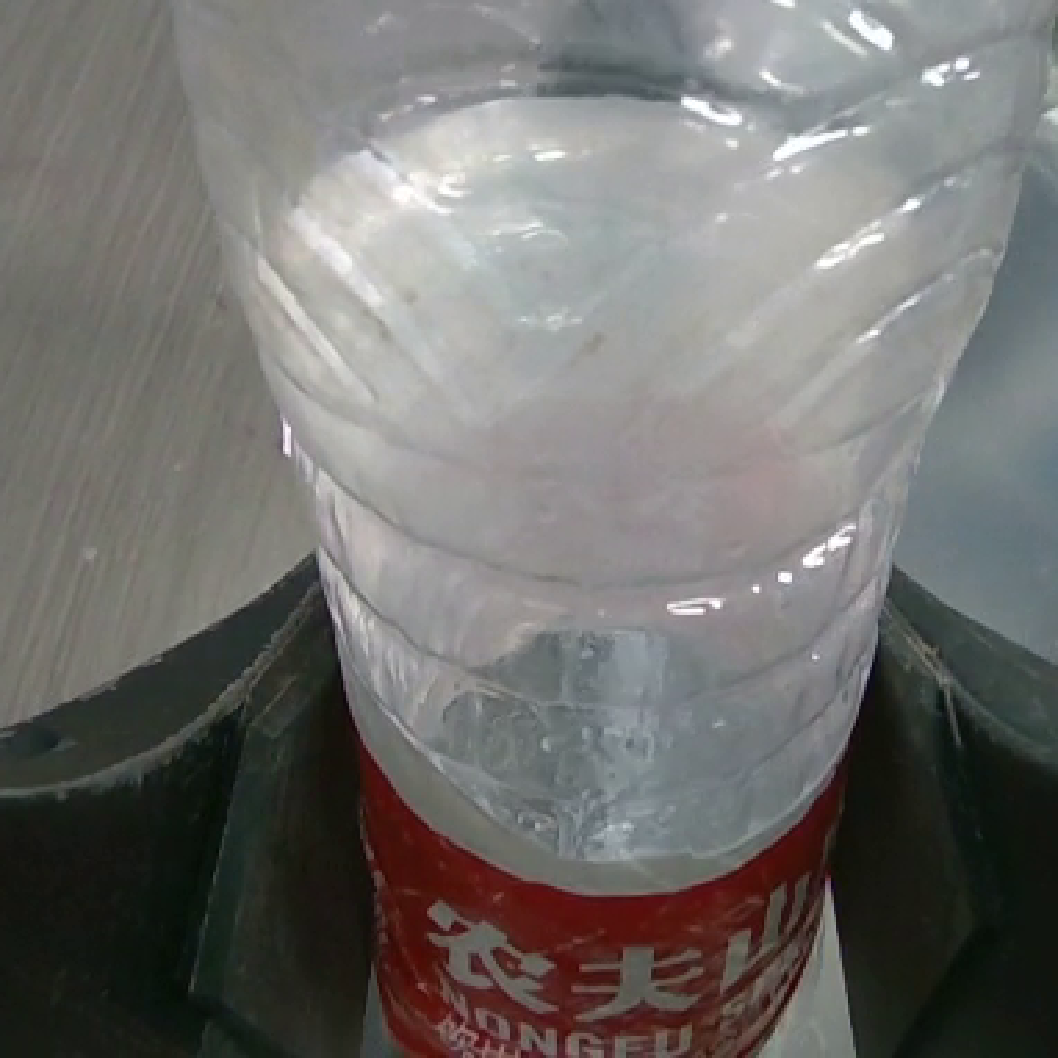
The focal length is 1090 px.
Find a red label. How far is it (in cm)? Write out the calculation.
Position in the image: (499, 967)
Endpoints: (379, 903), (819, 924)
Size in the image = √((819 − 379)² + (924 − 903)²) = 441 px
Actual size ≈ 4.3 cm
Depth = focal length × actual size / size in the image = 1090 × 4.3 / 441 = 10.6 cm
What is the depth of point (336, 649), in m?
0.101
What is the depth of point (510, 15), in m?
0.080
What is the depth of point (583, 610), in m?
0.084
